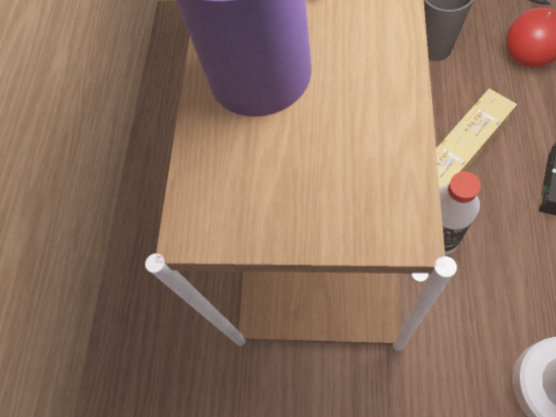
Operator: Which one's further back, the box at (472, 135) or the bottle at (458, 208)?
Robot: The box.
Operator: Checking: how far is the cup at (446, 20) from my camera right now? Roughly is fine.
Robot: Approx. 0.69 meters.
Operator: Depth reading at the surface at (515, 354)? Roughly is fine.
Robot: Approx. 0.60 meters.
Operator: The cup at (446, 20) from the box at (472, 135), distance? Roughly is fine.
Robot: Approx. 0.16 meters.
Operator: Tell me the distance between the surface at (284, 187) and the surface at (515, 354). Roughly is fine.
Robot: Approx. 0.40 meters.
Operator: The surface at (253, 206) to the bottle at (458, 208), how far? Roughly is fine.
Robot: Approx. 0.28 meters.
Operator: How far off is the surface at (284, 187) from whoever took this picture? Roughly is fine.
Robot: Approx. 0.36 meters.
